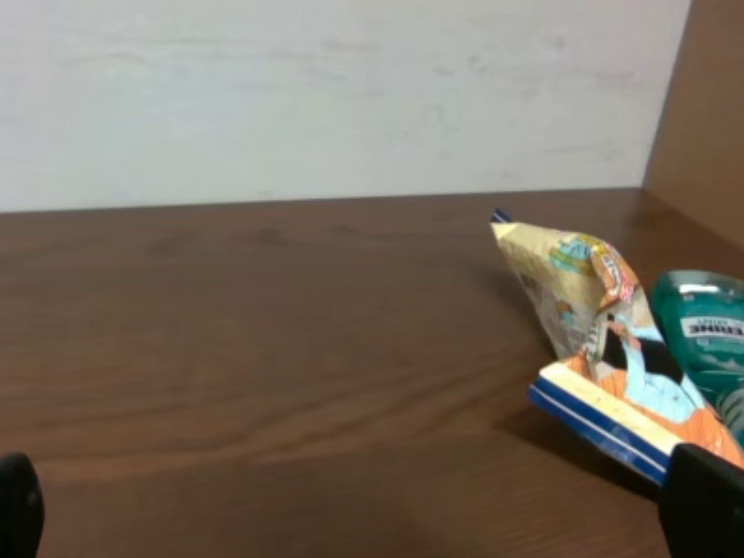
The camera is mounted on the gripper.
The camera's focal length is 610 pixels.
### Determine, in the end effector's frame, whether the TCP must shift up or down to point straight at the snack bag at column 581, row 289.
For pointing at the snack bag at column 581, row 289, the required vertical shift in the gripper frame is down.

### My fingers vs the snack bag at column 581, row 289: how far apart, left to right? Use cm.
The horizontal offset in the image from the tool tip to the snack bag at column 581, row 289 is 14.1 centimetres right.

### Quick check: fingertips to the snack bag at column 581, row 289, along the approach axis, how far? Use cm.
Only counting the approach direction, the snack bag at column 581, row 289 is forward of the fingertip plane by 25.6 centimetres.

